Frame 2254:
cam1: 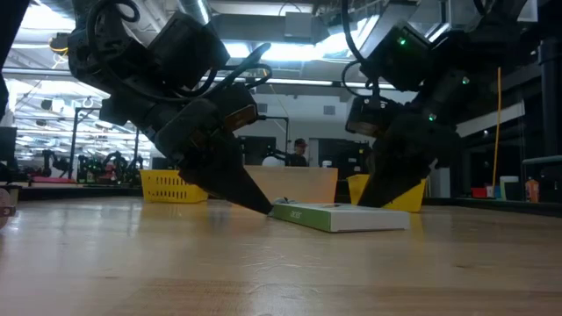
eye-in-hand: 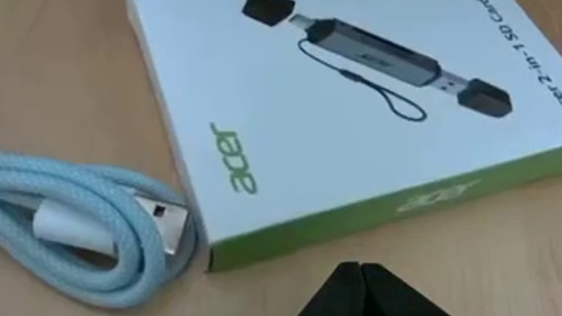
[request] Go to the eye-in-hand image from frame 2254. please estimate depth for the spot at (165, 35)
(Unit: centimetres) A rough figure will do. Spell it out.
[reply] Thirteen centimetres.
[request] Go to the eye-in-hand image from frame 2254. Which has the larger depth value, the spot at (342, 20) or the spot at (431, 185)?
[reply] The spot at (342, 20).
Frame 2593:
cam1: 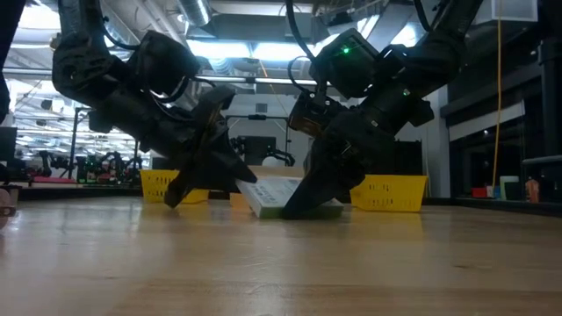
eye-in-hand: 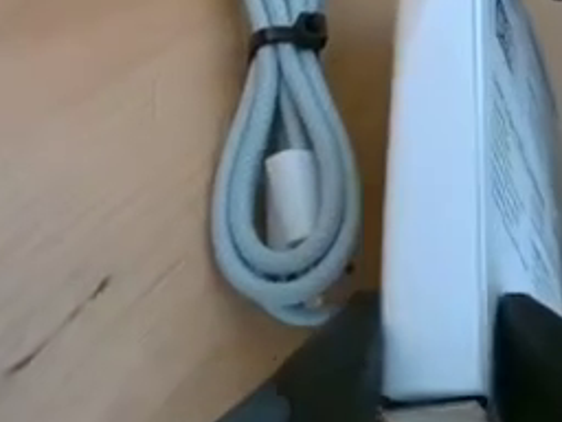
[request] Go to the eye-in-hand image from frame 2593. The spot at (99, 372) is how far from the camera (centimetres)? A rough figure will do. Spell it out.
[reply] Eleven centimetres.
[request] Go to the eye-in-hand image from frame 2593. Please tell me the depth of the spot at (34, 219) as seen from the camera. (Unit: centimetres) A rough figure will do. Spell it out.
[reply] Eleven centimetres.
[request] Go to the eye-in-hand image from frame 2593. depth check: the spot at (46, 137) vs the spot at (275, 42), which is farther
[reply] The spot at (275, 42).
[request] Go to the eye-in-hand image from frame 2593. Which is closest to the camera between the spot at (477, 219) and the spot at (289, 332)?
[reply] The spot at (477, 219).
